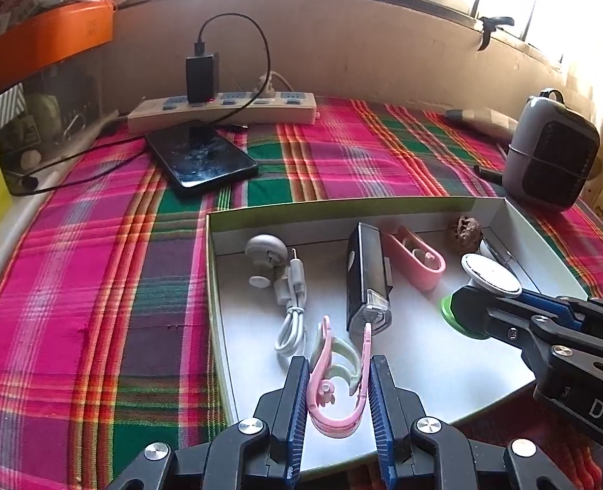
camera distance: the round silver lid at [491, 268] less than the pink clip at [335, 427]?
Nope.
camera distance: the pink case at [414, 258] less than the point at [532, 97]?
Yep.
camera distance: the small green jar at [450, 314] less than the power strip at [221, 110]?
Yep.
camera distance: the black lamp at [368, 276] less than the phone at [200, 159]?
Yep.
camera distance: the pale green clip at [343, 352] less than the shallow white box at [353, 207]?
Yep.
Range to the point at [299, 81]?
I'd say 50.1 centimetres.
